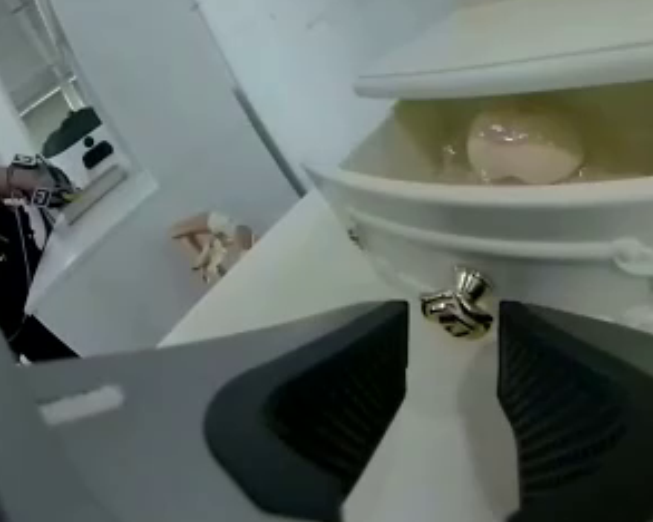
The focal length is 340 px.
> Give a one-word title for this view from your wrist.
Drawer
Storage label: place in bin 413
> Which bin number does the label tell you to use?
The label says to use bin 413.
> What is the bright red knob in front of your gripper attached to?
The knob is metallic, not red; it's on a white drawer.
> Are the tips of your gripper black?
Yes, they are black.
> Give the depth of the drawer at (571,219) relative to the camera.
7.4 centimetres from the camera.
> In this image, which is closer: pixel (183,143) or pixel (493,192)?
Should be pixel (493,192).
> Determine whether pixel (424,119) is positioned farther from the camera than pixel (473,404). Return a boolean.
true
